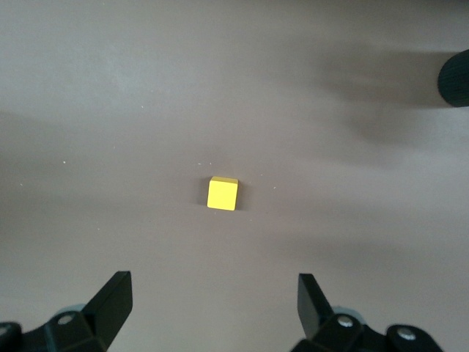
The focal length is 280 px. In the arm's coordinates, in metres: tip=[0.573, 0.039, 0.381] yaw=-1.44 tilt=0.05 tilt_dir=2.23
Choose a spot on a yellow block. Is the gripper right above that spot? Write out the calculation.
Yellow block: pixel (222, 187)
Where the gripper would land: (236, 184)
Gap right in the image: about -0.025 m
Gap up in the image: about -0.006 m
Image right, in the arm's axes = (cos(yaw), sin(yaw)) = (cos(-1.44), sin(-1.44)) = (0.130, -0.991)
Image up, in the arm's axes = (-sin(yaw), cos(yaw)) = (0.991, 0.130)
Move = gap right * image right + gap up * image up = -0.025 * (0.130, -0.991) + (-0.006) * (0.991, 0.130) = (-0.009, 0.024) m
New position = tip + move = (0.573, 0.039) + (-0.009, 0.024) = (0.564, 0.063) m
Distance to move = sqrt((-0.009)^2 + 0.024^2) = 0.026 m
Lined up (within 0.02 m)? 0.026 >= 0.02, so no
